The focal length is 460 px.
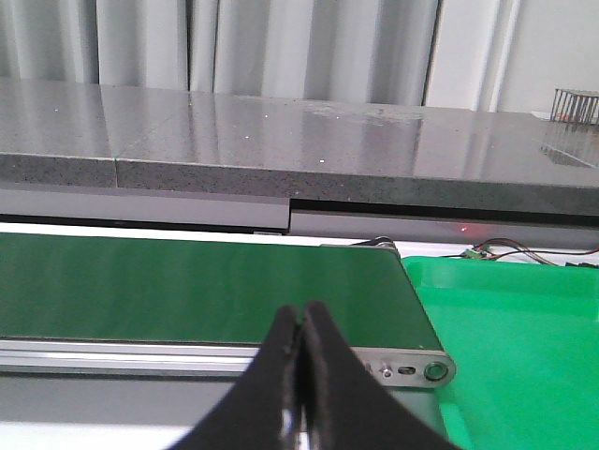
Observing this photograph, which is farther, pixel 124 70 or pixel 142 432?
pixel 124 70

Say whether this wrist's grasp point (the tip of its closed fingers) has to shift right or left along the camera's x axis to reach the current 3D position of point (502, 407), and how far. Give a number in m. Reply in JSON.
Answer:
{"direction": "right", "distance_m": 0.158}

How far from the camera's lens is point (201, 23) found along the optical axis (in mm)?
1123

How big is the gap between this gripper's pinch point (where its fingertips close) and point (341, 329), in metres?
0.224

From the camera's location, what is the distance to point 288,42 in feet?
3.845

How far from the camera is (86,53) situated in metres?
1.159

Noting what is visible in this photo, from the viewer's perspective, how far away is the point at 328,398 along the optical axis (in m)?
0.073

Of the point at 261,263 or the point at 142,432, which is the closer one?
the point at 142,432

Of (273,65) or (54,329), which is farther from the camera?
(273,65)

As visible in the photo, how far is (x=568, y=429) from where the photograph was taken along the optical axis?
0.346 metres

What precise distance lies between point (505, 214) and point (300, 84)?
70.0 cm

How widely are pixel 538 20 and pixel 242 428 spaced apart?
131.5 centimetres

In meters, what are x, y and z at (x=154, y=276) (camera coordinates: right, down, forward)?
(-0.117, 0.051, 0.382)

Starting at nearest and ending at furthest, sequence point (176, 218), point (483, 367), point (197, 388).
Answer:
1. point (197, 388)
2. point (483, 367)
3. point (176, 218)

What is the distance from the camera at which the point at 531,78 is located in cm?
118.2

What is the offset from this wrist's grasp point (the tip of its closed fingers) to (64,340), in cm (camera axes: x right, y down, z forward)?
(-15.4, 5.0, 18.6)

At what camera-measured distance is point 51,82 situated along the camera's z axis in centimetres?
111.4

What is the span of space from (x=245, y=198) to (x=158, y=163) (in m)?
0.119

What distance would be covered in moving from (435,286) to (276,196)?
0.748ft

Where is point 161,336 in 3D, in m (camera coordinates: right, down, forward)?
(-0.091, 0.082, 0.311)

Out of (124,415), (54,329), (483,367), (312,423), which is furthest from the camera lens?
(483,367)

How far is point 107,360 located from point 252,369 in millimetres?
259

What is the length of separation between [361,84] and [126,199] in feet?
2.526

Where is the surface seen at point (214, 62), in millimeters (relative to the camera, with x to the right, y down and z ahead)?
(-207, -383, 1171)

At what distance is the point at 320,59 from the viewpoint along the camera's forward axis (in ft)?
3.925

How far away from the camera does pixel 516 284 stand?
0.523 m

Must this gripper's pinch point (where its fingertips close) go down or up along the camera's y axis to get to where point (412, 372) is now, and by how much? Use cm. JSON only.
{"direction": "down", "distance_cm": 7.6}
